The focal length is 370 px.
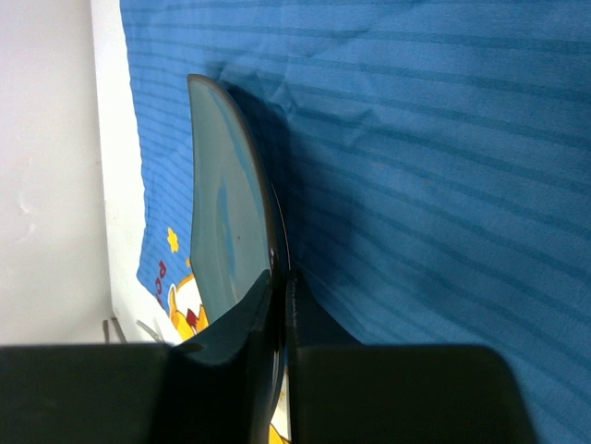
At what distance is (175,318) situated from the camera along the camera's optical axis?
40.9 centimetres

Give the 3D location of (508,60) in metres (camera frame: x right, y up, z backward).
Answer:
(0.062, 0.048, -0.106)

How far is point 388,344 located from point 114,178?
593 mm

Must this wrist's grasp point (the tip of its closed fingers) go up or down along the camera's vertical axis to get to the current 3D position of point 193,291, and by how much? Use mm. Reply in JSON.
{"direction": "down", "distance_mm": 47}

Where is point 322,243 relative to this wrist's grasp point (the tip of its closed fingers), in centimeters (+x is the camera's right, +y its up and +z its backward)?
(1.8, 0.9, -3.9)

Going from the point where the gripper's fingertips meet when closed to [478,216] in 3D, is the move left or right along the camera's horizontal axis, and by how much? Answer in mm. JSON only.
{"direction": "right", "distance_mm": 67}

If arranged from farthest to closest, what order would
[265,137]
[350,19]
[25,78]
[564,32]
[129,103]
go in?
[25,78]
[129,103]
[265,137]
[350,19]
[564,32]

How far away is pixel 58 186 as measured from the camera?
62.6cm

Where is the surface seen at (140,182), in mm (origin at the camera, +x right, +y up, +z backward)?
(-196, 52, -455)

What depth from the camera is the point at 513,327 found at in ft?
0.395

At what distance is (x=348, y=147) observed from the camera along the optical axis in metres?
0.163

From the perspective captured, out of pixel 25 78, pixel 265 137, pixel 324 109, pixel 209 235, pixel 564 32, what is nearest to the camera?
pixel 564 32

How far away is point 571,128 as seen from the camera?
0.324 feet

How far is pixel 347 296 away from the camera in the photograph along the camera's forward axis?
0.592 ft

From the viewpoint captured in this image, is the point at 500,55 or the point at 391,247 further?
the point at 391,247

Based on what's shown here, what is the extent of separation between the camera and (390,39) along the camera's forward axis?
13.4 cm

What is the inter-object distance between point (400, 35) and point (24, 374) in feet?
0.466

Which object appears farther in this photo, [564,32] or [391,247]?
[391,247]

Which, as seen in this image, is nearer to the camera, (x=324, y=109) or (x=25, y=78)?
(x=324, y=109)

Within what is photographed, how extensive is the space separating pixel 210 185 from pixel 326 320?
17.7cm

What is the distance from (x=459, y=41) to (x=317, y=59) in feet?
0.221

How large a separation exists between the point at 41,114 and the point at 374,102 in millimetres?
617

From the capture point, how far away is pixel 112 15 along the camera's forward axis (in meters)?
0.444

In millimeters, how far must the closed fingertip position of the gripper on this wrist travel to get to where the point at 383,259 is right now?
44

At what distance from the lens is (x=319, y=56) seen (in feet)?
0.536

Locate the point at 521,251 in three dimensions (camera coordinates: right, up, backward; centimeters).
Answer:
(7.1, -0.8, -11.4)

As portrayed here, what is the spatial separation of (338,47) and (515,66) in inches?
2.88
